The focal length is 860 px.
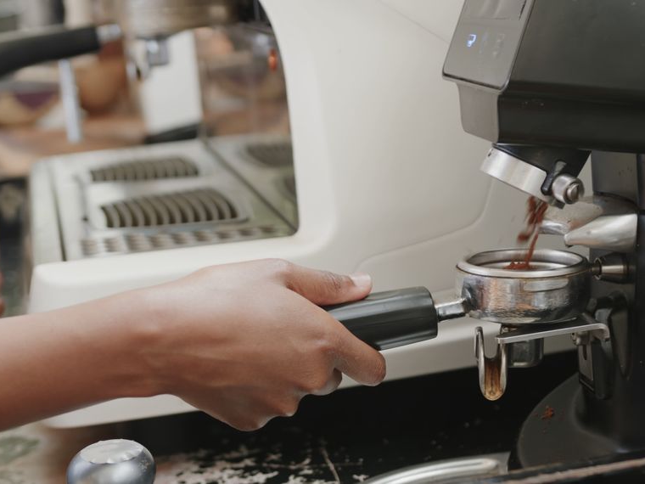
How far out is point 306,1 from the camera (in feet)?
2.02

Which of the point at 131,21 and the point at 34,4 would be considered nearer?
the point at 131,21

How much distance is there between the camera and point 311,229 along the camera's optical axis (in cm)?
62

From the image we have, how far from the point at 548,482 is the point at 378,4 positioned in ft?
1.20

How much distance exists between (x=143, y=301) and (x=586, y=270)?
0.24 metres

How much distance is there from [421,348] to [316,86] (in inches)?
7.9

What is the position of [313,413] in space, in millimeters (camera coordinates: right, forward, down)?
(-7, 657, 130)

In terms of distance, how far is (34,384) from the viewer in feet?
1.48

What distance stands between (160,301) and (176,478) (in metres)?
0.19

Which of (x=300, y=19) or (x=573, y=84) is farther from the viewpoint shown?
(x=300, y=19)

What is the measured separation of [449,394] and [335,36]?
28 cm

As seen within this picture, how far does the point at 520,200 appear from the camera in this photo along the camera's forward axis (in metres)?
0.62

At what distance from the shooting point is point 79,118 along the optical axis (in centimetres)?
146

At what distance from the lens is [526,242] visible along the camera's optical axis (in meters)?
0.62

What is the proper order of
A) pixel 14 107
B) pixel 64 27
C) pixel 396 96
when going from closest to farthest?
pixel 396 96
pixel 64 27
pixel 14 107

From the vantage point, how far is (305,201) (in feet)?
2.05

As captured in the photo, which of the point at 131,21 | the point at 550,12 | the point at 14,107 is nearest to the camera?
the point at 550,12

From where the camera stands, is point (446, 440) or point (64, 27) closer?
point (446, 440)

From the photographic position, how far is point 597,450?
0.51m

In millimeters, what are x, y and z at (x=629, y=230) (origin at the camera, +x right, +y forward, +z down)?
(170, 471, -6)

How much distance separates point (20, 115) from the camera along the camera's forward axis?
71.7 inches

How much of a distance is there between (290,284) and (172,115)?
3.66ft

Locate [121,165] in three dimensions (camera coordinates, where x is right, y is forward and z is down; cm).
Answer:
(-23, 102, -9)
